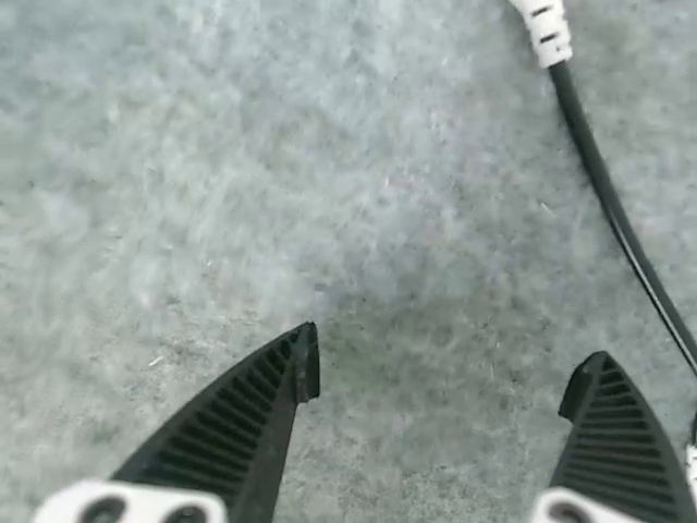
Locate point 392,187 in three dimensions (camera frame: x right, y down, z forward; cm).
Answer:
(1.4, -2.0, 14.1)

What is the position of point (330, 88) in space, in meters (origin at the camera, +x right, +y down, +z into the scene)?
(-0.004, -0.046, 0.136)

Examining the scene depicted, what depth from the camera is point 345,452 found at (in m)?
0.147

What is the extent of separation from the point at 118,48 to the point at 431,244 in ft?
0.324

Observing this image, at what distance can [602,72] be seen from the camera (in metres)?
0.147

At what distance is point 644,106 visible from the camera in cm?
15.1

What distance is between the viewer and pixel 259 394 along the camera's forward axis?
3.84 inches

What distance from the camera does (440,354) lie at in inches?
5.85

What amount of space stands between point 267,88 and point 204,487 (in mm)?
98

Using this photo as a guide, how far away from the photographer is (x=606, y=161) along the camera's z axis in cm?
15.1

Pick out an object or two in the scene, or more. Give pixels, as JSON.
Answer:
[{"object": "black cable", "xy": [610, 208]}]

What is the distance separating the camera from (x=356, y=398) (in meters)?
0.146

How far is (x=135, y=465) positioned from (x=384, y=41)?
118 mm

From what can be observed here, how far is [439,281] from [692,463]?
0.108 m

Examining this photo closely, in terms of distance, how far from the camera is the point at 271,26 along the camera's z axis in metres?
0.132

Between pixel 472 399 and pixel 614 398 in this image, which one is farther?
pixel 472 399

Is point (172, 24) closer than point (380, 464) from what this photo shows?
Yes

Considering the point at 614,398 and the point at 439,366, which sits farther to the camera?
the point at 439,366
